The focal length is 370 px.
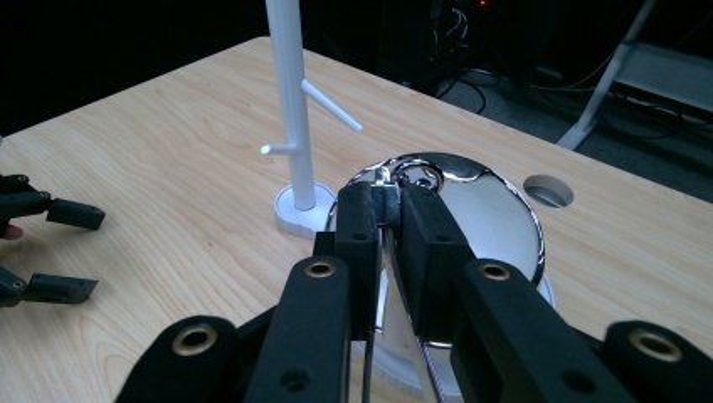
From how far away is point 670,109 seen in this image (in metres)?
1.640

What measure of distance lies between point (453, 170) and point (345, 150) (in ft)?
0.718

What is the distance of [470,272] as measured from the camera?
7.1cm

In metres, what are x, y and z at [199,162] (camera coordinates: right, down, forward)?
(-0.177, -0.044, 0.413)

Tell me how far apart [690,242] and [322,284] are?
40.7 cm

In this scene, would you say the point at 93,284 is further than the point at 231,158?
No

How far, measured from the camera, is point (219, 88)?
529 millimetres

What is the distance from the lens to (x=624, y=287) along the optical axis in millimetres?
297

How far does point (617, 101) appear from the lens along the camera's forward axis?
5.747 feet

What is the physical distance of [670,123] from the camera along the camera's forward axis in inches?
64.50

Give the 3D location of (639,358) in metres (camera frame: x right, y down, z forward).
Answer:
(0.041, 0.023, 0.053)

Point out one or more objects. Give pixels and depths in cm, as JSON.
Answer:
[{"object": "stand", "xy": [290, 108], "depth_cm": 26.8}, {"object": "bowl", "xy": [491, 209], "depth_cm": 24.0}]

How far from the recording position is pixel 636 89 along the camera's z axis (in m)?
1.686

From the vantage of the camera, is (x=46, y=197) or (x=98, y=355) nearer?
(x=98, y=355)

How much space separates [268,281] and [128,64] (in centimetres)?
82.7

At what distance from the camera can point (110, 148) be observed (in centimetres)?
43.2

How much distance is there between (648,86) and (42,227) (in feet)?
5.635

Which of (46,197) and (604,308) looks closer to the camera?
(604,308)
